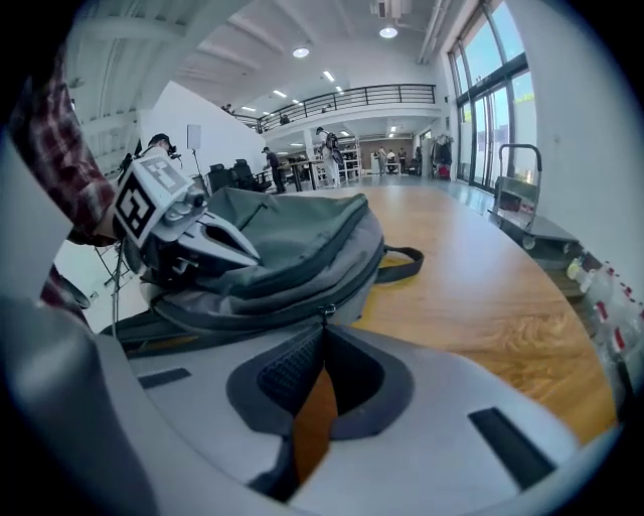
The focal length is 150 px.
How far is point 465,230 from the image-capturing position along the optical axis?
271 mm

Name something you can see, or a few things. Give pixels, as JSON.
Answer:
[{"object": "wooden tabletop", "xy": [484, 271]}, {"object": "grey bag", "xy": [293, 237]}]

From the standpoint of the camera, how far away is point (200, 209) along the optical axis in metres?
0.173

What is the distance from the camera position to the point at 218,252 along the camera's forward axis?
15.8cm

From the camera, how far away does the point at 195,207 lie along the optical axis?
0.162 m

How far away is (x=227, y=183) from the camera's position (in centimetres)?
279.9
